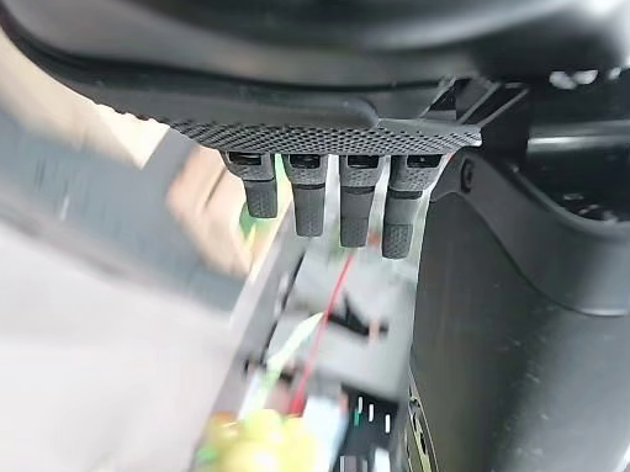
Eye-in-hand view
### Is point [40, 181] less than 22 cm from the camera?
no

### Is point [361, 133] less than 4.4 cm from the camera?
no

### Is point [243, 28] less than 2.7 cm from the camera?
no

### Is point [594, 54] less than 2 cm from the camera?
no

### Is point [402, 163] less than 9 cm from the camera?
no

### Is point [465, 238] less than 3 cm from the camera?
no

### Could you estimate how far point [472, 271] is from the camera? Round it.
7 cm

